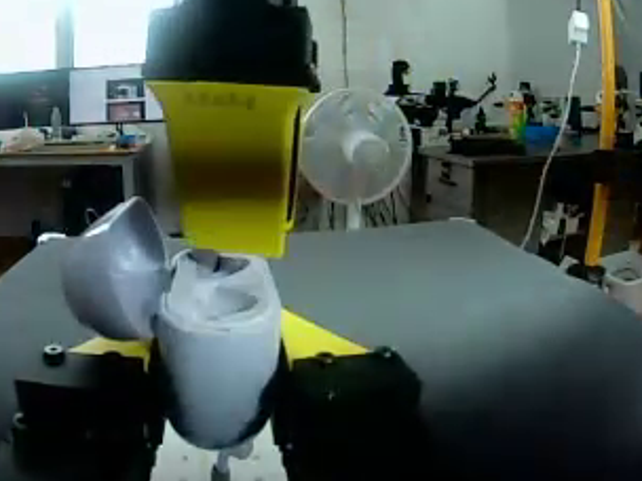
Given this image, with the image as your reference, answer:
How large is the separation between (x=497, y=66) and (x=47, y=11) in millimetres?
3176

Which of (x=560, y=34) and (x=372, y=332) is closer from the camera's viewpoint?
(x=372, y=332)

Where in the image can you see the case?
[208,328]

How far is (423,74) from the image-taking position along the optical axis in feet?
9.162

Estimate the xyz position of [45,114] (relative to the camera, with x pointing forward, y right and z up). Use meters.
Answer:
(2.079, -1.541, 0.669)

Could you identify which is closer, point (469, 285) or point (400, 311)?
point (400, 311)

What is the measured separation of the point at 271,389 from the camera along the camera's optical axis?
10.0 centimetres

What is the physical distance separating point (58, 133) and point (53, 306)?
2.131 metres

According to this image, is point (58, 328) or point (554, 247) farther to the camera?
point (554, 247)

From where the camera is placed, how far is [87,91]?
213.5 cm

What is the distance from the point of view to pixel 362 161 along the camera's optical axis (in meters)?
1.112

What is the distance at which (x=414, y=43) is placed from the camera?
272.2 cm

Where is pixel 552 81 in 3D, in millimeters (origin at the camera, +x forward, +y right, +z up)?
(2890, 1810, 1056)

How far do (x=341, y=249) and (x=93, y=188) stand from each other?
1789 millimetres

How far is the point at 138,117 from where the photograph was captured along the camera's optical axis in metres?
2.245

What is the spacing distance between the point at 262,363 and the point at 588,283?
19.77 inches

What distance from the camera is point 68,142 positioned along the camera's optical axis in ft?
6.514

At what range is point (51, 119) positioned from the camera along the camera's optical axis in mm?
2084
